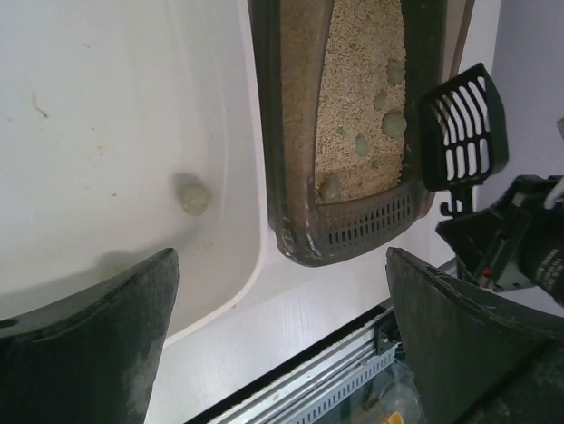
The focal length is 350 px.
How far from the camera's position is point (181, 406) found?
40.7 cm

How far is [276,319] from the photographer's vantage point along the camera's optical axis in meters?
0.466

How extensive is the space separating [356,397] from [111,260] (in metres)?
0.519

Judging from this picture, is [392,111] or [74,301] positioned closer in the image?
[74,301]

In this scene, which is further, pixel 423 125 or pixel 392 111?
pixel 392 111

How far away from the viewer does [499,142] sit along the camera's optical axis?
0.341 metres

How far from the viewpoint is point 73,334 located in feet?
0.250

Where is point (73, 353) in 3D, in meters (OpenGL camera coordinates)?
(-0.045, -0.031, -0.077)

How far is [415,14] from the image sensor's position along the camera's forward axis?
43.9 centimetres

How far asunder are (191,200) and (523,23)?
0.719 m

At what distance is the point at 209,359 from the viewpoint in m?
0.416

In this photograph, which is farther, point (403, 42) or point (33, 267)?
point (403, 42)

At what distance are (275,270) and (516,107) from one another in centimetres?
61.9

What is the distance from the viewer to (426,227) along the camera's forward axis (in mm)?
636

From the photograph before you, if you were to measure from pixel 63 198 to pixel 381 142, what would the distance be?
37.4 centimetres

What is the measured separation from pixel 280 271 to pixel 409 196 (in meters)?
0.194

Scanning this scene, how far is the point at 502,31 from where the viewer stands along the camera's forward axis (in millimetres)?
683

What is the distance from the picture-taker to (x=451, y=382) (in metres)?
0.091

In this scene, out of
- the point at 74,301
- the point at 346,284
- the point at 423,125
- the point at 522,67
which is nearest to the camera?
the point at 74,301

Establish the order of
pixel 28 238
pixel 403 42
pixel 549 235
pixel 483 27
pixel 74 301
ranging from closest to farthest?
pixel 74 301 < pixel 549 235 < pixel 28 238 < pixel 403 42 < pixel 483 27

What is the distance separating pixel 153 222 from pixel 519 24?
757mm

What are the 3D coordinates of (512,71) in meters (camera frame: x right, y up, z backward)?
(0.461, 0.280, -0.691)

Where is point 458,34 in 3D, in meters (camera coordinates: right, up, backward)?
(0.201, 0.201, -0.395)
